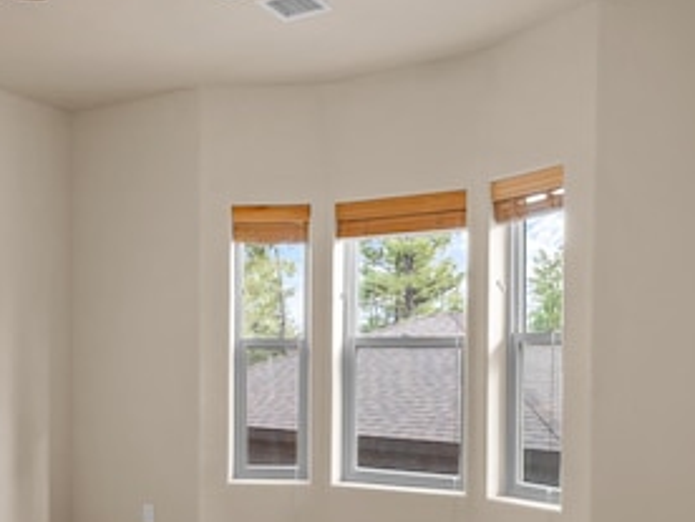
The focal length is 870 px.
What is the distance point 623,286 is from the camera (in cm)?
386

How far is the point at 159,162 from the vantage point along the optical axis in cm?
515

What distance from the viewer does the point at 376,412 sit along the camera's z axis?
477 centimetres

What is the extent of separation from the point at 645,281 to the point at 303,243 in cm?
193

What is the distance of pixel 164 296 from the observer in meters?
5.04

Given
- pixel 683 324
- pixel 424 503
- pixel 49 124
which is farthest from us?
pixel 49 124

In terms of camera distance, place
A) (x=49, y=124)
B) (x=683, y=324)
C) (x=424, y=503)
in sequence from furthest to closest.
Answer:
(x=49, y=124) → (x=424, y=503) → (x=683, y=324)

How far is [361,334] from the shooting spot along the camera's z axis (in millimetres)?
4861

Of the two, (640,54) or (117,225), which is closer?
(640,54)

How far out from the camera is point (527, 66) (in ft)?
14.2

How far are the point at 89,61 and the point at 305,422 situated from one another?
2.28 meters

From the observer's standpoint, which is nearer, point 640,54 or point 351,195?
point 640,54

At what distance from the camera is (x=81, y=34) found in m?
4.24

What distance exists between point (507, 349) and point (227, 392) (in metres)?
1.59

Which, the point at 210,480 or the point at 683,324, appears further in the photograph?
the point at 210,480

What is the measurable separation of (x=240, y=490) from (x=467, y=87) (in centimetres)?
250

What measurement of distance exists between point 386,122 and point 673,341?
75.8 inches

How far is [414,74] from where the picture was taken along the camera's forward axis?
15.7 feet

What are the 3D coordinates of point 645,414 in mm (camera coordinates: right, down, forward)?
(1258, 661, 3748)

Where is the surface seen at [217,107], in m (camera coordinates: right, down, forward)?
(-0.75, -0.86, 5.04)

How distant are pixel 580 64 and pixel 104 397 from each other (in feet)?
10.5

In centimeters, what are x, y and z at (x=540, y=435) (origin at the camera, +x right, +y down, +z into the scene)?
(93, 85, 423)

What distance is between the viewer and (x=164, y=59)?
15.1 feet
